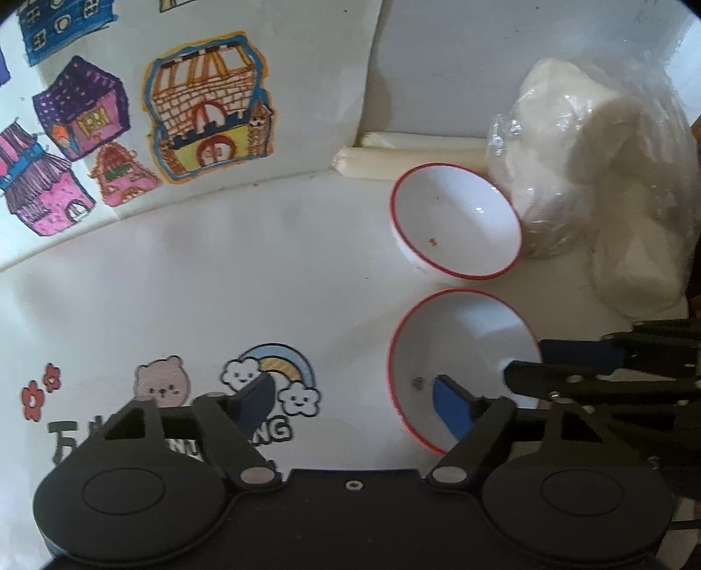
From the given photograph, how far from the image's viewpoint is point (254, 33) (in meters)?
0.125

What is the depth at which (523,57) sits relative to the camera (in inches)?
6.64

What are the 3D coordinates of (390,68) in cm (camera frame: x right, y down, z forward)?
(2.4, -15.0, 17.2)

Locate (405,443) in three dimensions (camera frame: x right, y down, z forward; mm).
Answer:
(30, 81, 171)

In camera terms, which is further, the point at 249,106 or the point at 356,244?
the point at 356,244

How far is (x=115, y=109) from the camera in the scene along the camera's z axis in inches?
5.05

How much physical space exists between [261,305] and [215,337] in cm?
3.5

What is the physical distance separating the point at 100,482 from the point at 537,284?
0.866 ft

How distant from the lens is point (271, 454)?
0.529ft

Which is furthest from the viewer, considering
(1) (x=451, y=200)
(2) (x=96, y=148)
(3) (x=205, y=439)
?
(1) (x=451, y=200)

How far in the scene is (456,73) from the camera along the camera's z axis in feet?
0.597

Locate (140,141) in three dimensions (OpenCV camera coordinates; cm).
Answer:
(-13.6, -10.1, 15.8)

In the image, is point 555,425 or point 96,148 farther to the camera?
point 96,148

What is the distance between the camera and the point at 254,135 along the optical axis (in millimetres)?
189

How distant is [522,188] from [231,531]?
221mm

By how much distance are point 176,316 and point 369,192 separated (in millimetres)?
160

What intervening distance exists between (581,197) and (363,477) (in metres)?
0.213

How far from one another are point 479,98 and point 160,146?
23.5 centimetres

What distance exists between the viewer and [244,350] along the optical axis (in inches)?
7.17

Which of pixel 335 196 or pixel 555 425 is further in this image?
pixel 335 196

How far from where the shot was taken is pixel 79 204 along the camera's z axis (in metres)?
0.174

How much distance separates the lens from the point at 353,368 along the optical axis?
0.185 m

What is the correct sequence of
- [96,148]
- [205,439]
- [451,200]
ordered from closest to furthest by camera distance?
[205,439] → [96,148] → [451,200]
